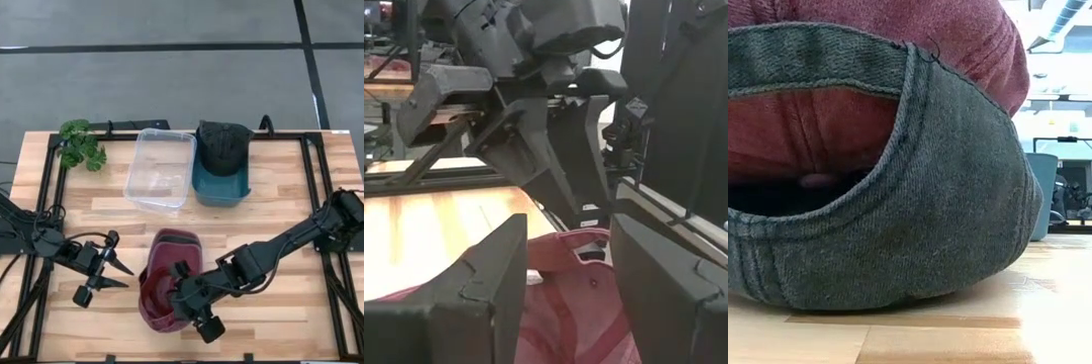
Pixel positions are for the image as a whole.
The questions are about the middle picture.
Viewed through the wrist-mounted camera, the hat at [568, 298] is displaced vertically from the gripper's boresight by 15.0 centimetres down.
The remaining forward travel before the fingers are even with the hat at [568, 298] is 14.9 centimetres.
